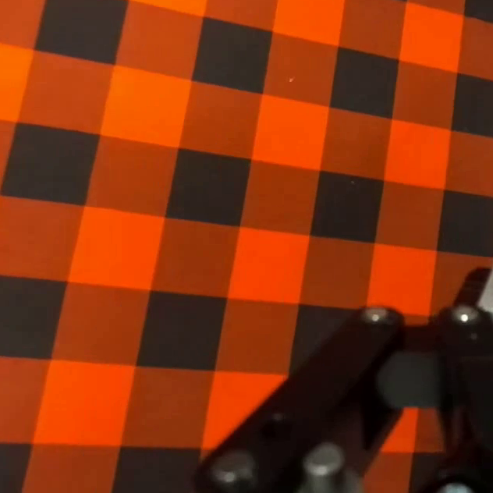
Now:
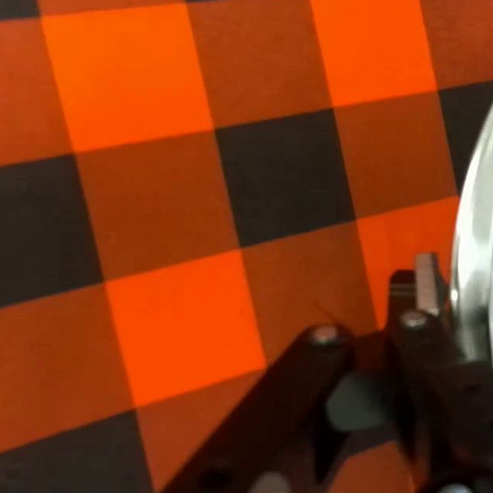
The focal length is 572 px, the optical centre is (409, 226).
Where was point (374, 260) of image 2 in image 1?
[119, 96]
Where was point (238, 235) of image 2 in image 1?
[38, 47]
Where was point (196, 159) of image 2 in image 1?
out of view
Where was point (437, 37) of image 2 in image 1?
out of view
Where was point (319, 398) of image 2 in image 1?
on the gripper
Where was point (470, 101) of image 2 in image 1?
[226, 33]
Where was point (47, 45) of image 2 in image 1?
out of view
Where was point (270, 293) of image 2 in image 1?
[43, 86]
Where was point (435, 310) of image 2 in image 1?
on the gripper
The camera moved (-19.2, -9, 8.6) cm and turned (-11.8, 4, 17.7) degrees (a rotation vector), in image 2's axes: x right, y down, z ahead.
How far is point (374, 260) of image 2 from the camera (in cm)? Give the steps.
Same point in image 1: (119, 96)
Lens distortion: small
Without the rotation = (119, 96) rotated by (11.8, -4, -17.7) degrees = (1, 72)
Disparity in x = 1 - 374 = -373 px
Pixels from centre = 1 - 409 = -408 px
Depth = (focal length * move right - pixels from centre * move ahead) / disparity = (572 * (-19.2) - (-408) * 8.6) / (-373) = (-10982.4 - (-3508.8)) / (-373) = -7473.6 / (-373) = 20.0 cm
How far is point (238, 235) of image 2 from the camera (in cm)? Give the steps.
Same point in image 1: (38, 47)
Lens distortion: small
Without the rotation = (38, 47) rotated by (11.8, -4, -17.7) degrees = (-112, 44)
Disparity in x = -112 - 238 = -350 px
Pixels from centre = -112 - 409 = -521 px
Depth = (focal length * move right - pixels from centre * move ahead) / disparity = (572 * (-19.2) - (-521) * 8.6) / (-350) = (-10982.4 - (-4480.6)) / (-350) = -6501.8 / (-350) = 18.6 cm
